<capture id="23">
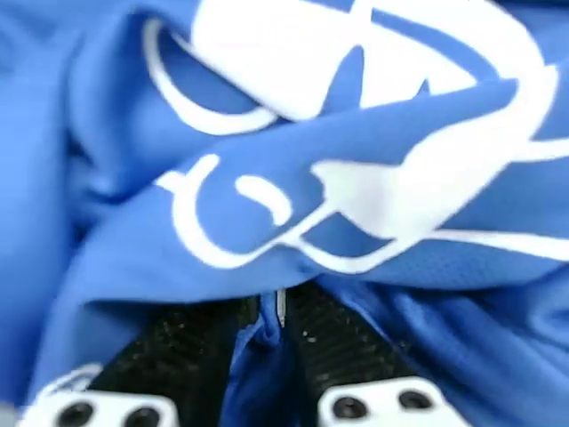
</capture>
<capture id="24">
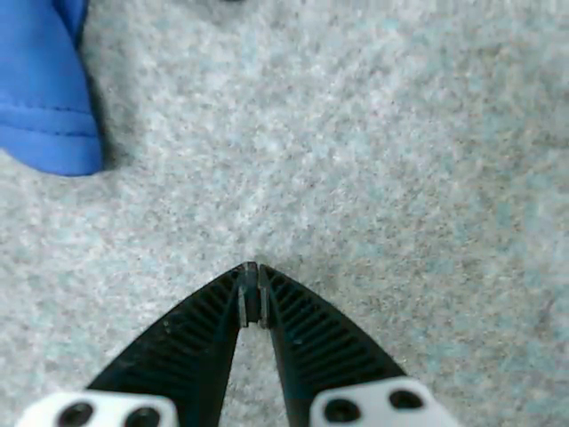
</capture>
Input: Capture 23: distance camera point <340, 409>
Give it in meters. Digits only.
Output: 0.074
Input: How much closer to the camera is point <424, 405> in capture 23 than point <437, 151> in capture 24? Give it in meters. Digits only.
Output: 0.044
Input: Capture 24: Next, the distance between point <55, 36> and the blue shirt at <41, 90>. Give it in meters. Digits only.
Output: 0.014
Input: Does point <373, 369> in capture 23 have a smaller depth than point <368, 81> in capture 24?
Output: Yep.
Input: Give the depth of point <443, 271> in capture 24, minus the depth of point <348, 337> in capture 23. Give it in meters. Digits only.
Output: 0.031
